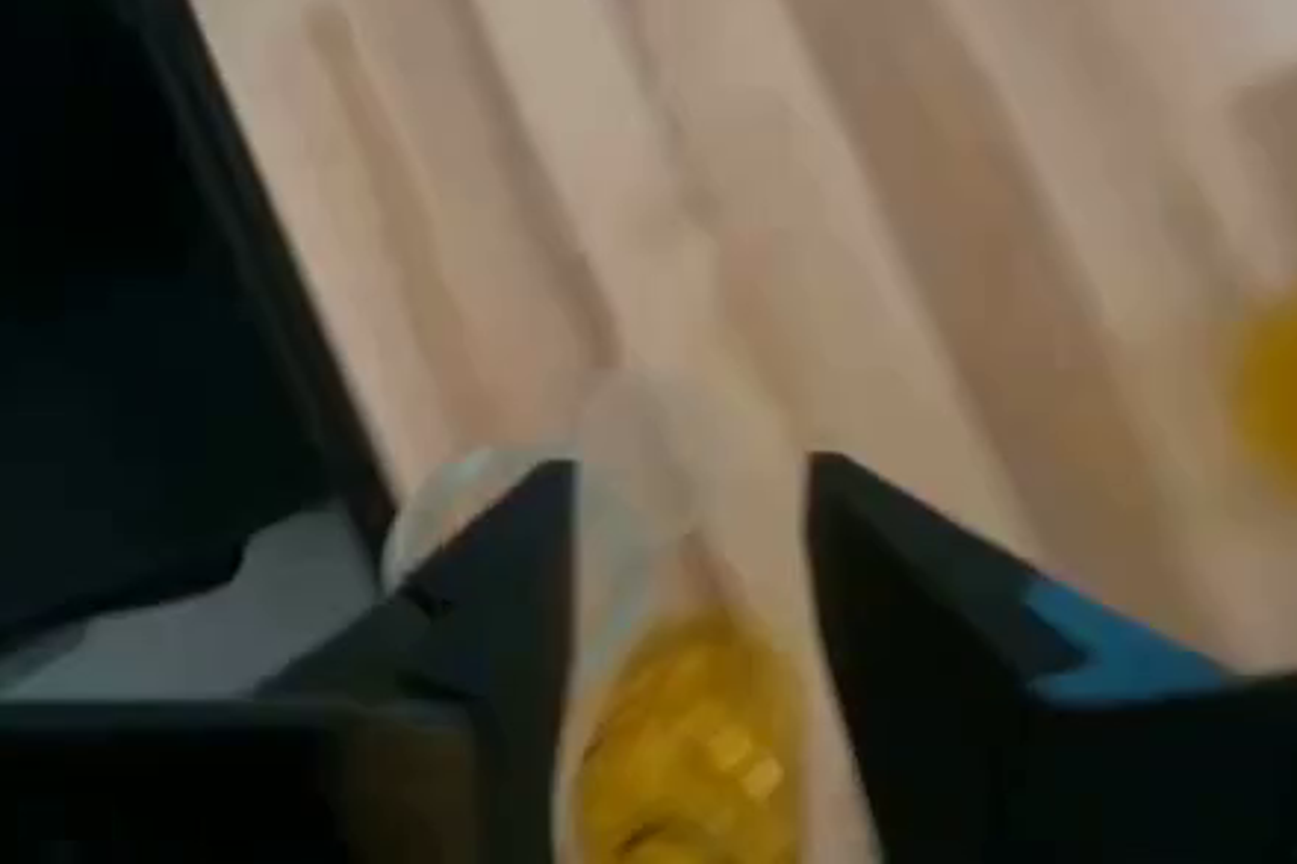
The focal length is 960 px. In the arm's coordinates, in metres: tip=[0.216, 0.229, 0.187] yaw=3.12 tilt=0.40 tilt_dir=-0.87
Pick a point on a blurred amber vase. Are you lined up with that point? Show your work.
Blurred amber vase: pixel (679, 685)
Where the gripper would land: (807, 356)
Error right in the image ~ -0.033 m
Error up in the image ~ -0.096 m
Image right, in the arm's axes = (cos(yaw), sin(yaw)) = (cos(3.12), sin(3.12)) = (-1.000, 0.022)
Image up, in the arm's axes = (-sin(yaw), cos(yaw)) = (-0.022, -1.000)
Move = error right * image right + error up * image up = -0.033 * (-1.000, 0.022) + (-0.096) * (-0.022, -1.000) = (0.035, 0.095) m
New position = tip + move = (0.216, 0.229) + (0.035, 0.095) = (0.251, 0.324) m
Length of the move = sqrt(0.035**2 + 0.095**2) = 0.101 m
Lined up (within 0.02 m)? 0.101 >= 0.02, so no
